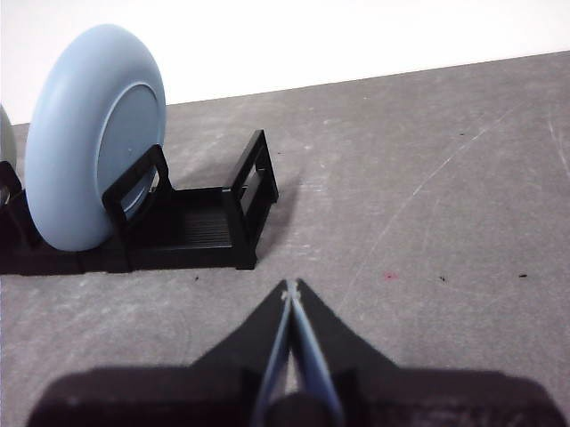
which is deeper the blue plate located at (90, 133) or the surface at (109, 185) The surface at (109, 185)
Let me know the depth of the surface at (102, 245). ~14.2 inches
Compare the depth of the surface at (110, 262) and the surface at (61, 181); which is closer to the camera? The surface at (61, 181)
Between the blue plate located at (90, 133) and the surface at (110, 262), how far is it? ~5.0 inches
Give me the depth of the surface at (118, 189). ~13.6 inches
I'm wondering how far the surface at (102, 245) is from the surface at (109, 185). ~2.3 inches
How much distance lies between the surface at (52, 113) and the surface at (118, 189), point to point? ~3.6 inches
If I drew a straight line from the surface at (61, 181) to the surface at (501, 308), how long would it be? ~12.2 inches
